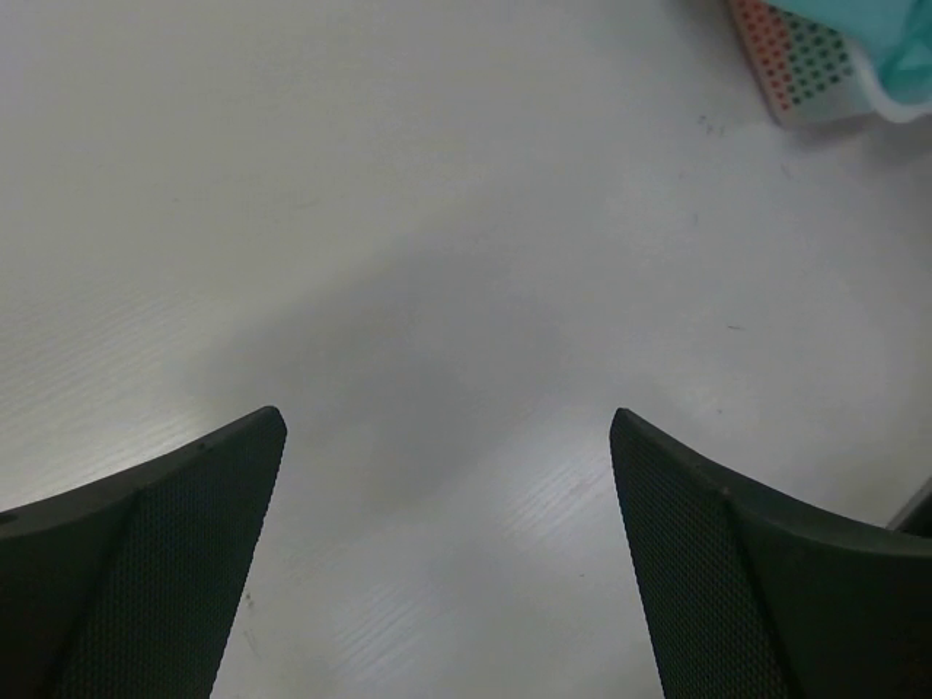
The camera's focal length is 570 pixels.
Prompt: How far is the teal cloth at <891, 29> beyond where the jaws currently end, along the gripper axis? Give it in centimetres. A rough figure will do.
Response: About 34 centimetres.

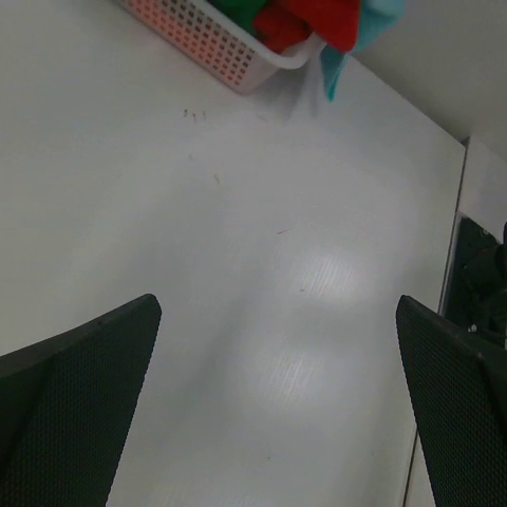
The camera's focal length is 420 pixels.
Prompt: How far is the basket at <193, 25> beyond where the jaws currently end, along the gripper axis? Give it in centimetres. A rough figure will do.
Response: About 39 centimetres.

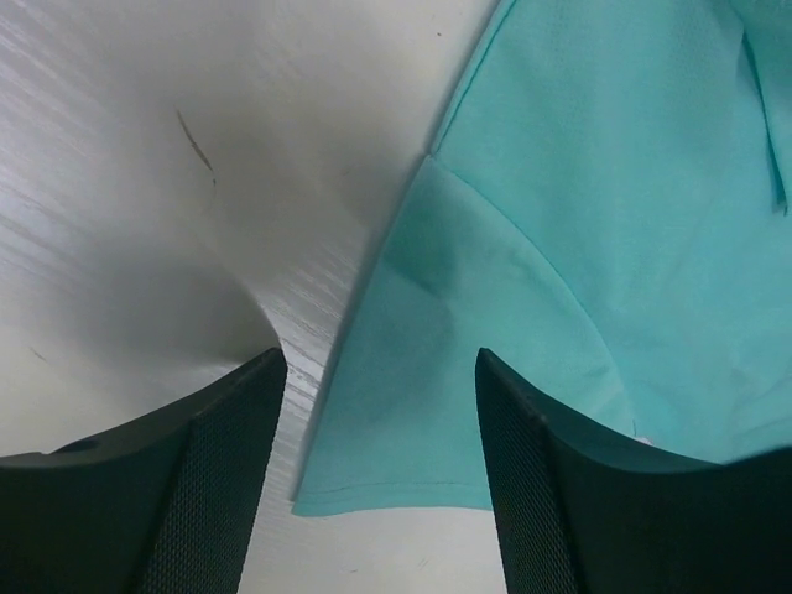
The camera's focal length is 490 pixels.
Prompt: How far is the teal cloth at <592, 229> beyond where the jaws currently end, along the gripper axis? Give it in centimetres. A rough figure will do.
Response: About 5 centimetres.

